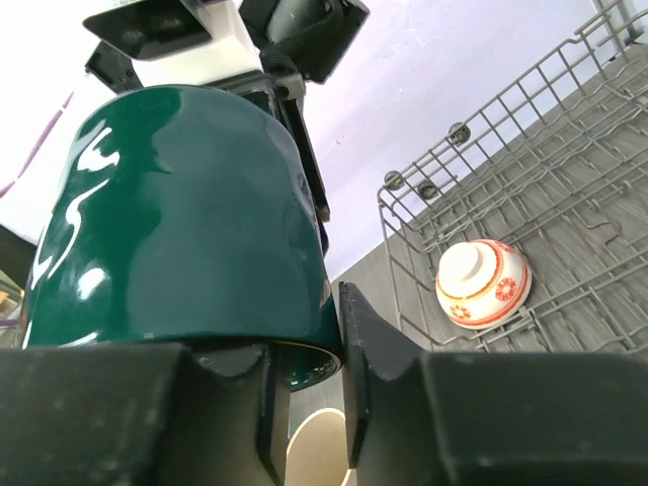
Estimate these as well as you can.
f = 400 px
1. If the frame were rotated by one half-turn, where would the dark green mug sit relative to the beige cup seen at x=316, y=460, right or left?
right
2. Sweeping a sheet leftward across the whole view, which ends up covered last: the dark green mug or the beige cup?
the dark green mug
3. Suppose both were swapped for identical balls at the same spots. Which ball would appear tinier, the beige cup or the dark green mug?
the beige cup
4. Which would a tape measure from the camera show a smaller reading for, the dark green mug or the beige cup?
the dark green mug
